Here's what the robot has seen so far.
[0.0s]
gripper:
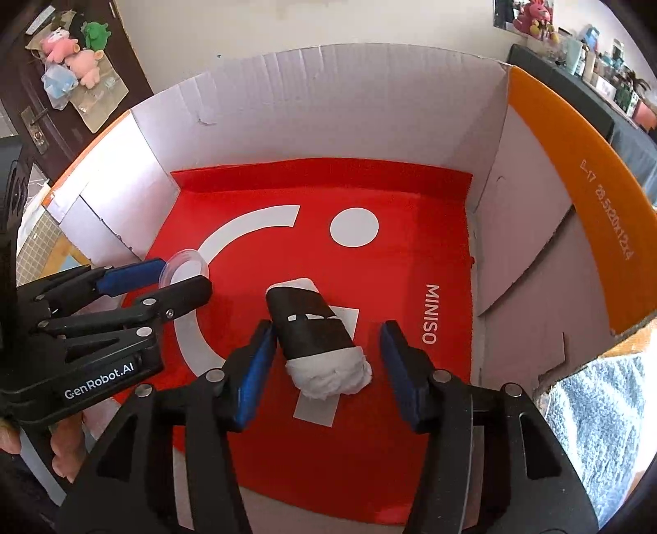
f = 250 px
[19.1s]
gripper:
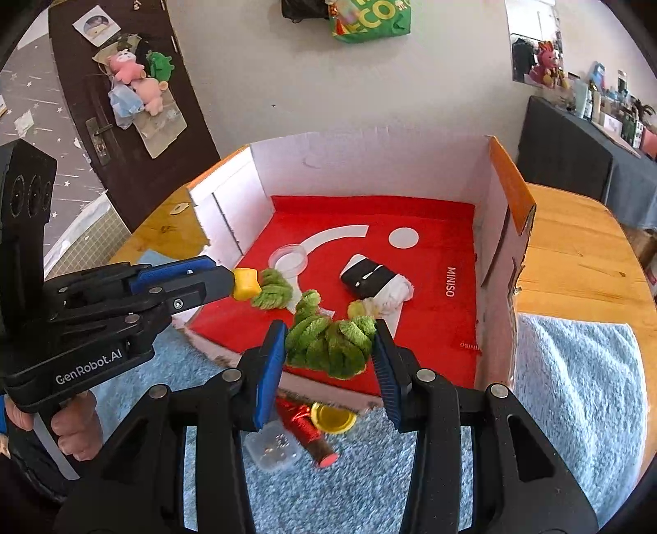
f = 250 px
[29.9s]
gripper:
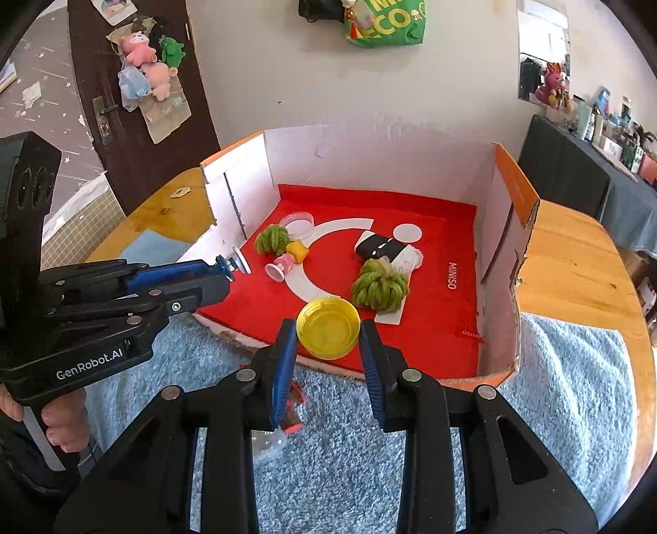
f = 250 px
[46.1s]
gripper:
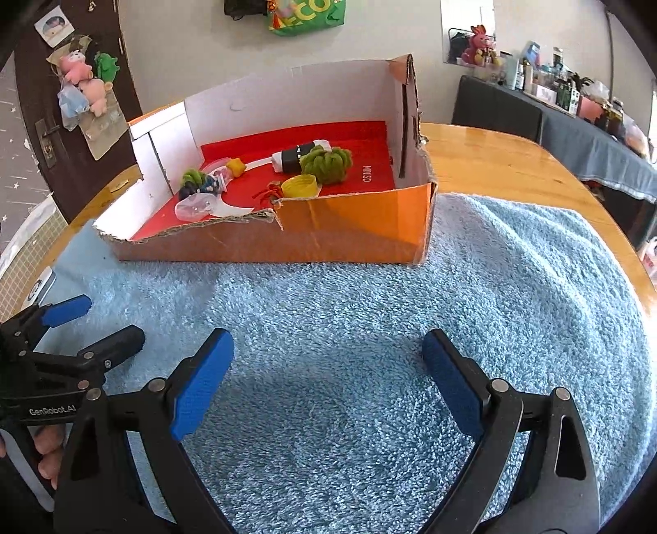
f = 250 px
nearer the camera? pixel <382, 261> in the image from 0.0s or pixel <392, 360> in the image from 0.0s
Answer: Pixel <392, 360> in the image from 0.0s.
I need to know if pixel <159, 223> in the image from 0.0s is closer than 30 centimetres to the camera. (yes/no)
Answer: Yes.
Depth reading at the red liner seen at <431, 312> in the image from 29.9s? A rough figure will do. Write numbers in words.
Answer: Nineteen centimetres.
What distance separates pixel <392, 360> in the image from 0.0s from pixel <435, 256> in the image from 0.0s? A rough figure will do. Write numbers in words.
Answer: Eight centimetres.
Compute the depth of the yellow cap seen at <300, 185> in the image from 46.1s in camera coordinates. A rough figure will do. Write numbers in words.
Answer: Twenty centimetres.
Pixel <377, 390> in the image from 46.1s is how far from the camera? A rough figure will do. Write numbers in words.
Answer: Ten centimetres.
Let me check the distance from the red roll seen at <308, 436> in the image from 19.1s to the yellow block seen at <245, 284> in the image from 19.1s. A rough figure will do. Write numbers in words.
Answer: Ten centimetres.
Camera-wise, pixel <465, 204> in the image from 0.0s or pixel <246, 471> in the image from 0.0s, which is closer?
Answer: Pixel <246, 471> in the image from 0.0s.
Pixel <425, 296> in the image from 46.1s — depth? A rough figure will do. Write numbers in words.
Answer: Thirteen centimetres.
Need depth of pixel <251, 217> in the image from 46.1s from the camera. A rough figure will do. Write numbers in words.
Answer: Eleven centimetres.
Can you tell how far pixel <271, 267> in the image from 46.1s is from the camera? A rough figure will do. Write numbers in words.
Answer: Sixteen centimetres.
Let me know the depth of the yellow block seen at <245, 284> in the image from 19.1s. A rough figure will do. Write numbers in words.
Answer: Fifteen centimetres.
